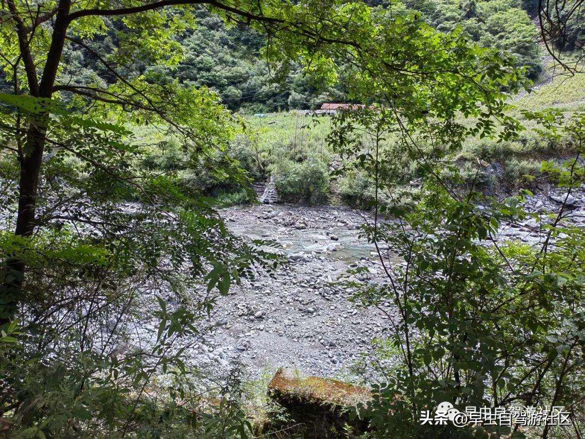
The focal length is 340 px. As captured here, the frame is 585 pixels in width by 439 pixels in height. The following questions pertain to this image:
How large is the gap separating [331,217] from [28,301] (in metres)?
10.2

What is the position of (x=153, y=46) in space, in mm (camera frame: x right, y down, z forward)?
(-1351, -1676, 3279)

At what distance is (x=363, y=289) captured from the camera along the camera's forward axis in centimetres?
277

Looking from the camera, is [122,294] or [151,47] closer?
[122,294]

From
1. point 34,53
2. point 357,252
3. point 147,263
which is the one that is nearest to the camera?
point 147,263

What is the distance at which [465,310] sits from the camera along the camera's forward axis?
4.91 feet

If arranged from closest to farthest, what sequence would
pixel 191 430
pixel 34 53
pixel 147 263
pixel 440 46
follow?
pixel 191 430 < pixel 147 263 < pixel 440 46 < pixel 34 53

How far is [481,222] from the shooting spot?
4.60ft

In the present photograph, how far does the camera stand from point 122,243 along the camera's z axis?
192 cm

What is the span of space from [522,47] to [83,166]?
9.32 feet

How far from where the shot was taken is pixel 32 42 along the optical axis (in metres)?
2.85

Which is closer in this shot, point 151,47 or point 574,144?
point 574,144

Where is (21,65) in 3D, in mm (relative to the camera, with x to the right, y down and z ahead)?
(-2748, -1562, 3432)

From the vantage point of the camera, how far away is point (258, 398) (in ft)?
12.3

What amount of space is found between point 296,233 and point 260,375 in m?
5.78

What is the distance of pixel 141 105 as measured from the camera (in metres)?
2.63

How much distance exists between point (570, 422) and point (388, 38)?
2.55m

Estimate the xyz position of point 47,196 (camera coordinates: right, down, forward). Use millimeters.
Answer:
(-1601, -151, 2217)

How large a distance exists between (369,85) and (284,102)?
71.1ft

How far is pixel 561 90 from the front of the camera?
20.7 metres

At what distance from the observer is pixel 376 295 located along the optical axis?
2340mm

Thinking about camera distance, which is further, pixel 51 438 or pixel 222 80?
pixel 222 80

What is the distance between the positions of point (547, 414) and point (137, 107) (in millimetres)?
3207
